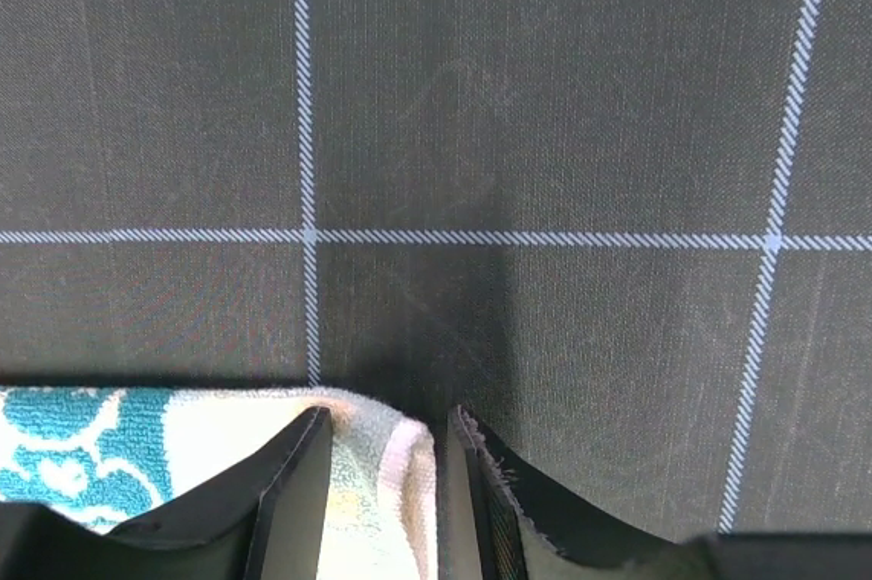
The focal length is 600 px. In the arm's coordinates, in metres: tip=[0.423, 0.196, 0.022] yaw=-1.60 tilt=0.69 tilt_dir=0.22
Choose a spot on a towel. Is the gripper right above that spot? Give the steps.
Towel: pixel (98, 454)
Where the gripper would land: (386, 425)
Error right in the picture ≈ -0.080 m
Error up in the picture ≈ -0.013 m
Picture right, in the arm's axes = (cos(yaw), sin(yaw)) = (cos(-1.60), sin(-1.60)) = (-0.029, -1.000)
Picture up, in the arm's axes = (-sin(yaw), cos(yaw)) = (1.000, -0.029)
Move = error right × picture right + error up × picture up = -0.080 × (-0.029, -1.000) + (-0.013) × (1.000, -0.029) = (-0.011, 0.080) m
New position = tip + move = (0.423, 0.196) + (-0.011, 0.080) = (0.412, 0.276) m
Distance to move = √((-0.011)² + 0.080²) = 0.081 m
Lined up (within 0.02 m)? 0.081 ≥ 0.02, so no
